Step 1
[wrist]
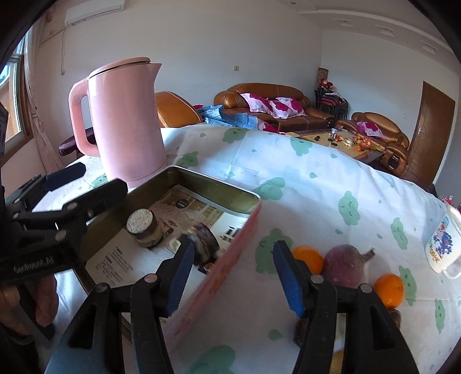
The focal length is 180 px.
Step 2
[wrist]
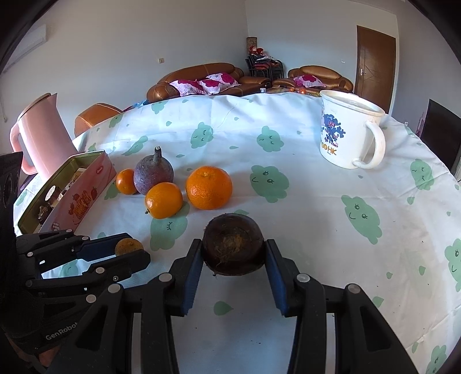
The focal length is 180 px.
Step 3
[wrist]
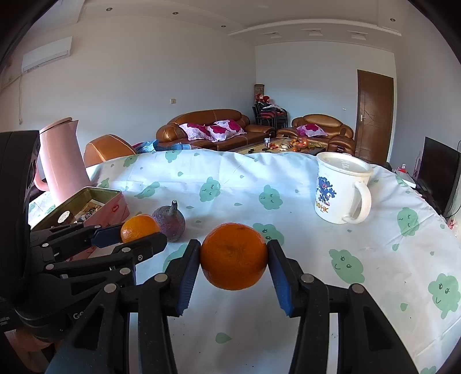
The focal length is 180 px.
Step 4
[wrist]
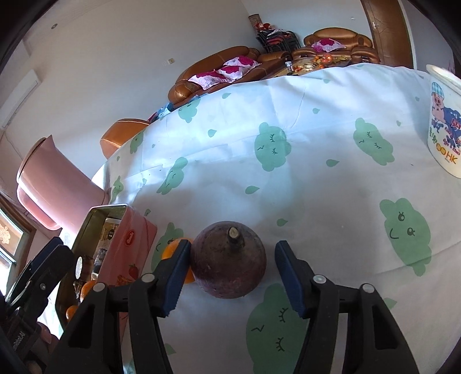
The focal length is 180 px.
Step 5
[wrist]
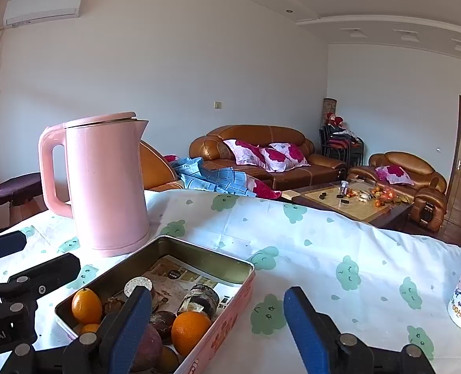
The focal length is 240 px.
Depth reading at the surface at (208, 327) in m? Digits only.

0.19

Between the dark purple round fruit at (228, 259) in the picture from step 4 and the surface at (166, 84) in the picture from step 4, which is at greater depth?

surface at (166, 84) in the picture from step 4

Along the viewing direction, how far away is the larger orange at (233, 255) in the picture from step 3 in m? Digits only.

0.10

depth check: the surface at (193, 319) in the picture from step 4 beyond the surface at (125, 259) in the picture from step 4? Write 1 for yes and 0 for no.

0

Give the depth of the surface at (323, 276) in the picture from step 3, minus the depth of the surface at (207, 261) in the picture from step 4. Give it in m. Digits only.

0.08

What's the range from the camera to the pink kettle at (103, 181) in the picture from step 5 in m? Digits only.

0.33

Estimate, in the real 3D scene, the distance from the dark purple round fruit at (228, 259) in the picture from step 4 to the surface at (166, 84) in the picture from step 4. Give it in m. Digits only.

2.80

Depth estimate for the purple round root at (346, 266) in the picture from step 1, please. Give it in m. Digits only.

0.13

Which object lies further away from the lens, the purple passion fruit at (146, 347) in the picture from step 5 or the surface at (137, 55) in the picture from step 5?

surface at (137, 55) in the picture from step 5

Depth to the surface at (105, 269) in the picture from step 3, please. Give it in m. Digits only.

0.08

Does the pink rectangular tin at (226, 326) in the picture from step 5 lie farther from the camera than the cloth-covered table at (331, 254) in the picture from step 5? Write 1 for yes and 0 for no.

0

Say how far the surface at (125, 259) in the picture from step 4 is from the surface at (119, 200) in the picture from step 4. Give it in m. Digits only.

0.19

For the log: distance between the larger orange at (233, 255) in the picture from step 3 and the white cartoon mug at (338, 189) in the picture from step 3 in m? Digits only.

0.20

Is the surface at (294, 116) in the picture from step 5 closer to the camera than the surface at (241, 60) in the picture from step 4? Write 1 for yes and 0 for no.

0

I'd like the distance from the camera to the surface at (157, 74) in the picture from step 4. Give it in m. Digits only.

1.93

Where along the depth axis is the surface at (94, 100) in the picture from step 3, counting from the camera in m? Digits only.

1.55

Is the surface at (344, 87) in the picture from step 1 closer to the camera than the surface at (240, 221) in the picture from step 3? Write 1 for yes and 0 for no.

0

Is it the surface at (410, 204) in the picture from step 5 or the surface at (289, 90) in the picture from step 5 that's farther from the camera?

surface at (289, 90) in the picture from step 5

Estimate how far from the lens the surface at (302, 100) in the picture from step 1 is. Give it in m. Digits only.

2.90

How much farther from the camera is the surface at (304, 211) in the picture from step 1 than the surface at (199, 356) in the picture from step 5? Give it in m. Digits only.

0.08

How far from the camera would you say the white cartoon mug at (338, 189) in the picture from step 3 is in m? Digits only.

0.22

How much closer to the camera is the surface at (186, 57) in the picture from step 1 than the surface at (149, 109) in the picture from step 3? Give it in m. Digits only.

0.50

